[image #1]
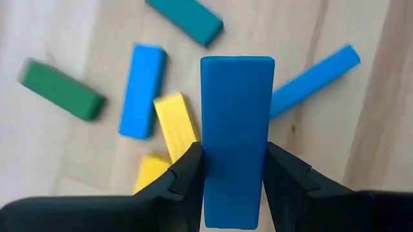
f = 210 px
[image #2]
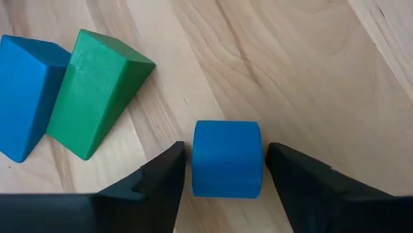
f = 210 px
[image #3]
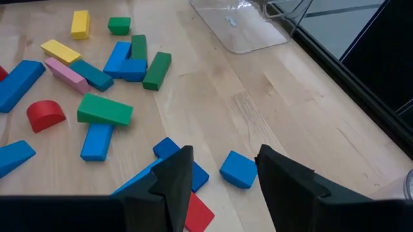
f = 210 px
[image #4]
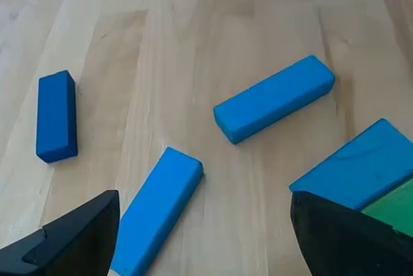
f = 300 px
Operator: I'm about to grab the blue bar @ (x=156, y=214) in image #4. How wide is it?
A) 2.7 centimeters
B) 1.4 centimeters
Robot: A)
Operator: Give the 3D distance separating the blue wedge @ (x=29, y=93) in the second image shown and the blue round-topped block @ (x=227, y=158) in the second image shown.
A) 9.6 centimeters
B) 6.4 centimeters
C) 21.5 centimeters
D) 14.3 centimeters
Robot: A)
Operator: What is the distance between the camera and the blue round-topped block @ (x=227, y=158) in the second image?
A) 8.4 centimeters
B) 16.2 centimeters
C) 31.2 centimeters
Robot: A)
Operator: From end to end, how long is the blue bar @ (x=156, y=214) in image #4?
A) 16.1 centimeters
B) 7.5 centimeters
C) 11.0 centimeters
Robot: B)
